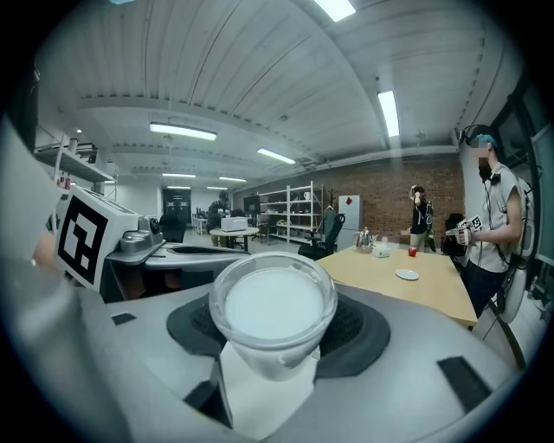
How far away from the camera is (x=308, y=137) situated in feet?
8.937

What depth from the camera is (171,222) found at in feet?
5.547

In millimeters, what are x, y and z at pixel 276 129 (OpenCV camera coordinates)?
(-38, -1860, 2437)

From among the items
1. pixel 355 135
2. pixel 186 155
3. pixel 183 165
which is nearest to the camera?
pixel 355 135

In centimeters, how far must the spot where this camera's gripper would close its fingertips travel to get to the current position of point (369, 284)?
74.1

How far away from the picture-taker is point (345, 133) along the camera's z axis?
241.8 centimetres

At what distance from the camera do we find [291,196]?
15.360 ft

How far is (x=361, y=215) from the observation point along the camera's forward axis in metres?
2.956

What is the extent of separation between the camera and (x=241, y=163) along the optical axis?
4135mm

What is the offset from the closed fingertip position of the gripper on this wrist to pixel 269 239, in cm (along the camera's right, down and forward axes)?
(-32.4, 74.7, 481.6)

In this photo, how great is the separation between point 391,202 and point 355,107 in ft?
7.693

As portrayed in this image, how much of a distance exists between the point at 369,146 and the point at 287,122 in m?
2.299

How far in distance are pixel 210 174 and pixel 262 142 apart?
316.1cm

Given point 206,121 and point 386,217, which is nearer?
point 206,121

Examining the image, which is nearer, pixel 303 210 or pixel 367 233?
pixel 367 233

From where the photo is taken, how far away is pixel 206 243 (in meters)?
4.249

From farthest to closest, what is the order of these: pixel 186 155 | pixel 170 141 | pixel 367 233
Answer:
pixel 186 155
pixel 170 141
pixel 367 233

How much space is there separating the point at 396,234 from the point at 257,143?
13.596ft

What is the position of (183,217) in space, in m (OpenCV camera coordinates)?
(-4.874, -0.030, 5.925)

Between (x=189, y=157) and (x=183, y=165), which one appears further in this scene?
(x=183, y=165)

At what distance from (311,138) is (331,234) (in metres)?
2.265

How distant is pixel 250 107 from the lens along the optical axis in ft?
5.758

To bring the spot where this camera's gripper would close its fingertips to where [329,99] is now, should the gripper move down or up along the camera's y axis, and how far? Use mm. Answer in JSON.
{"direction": "up", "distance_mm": 1863}

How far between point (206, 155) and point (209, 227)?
230.1cm

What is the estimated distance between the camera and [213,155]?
349.4cm

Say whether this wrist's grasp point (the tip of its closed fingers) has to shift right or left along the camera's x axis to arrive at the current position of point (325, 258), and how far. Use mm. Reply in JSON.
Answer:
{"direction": "right", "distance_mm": 383}

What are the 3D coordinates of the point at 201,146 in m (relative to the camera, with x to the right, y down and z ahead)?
(-2.017, -1.875, 2.895)
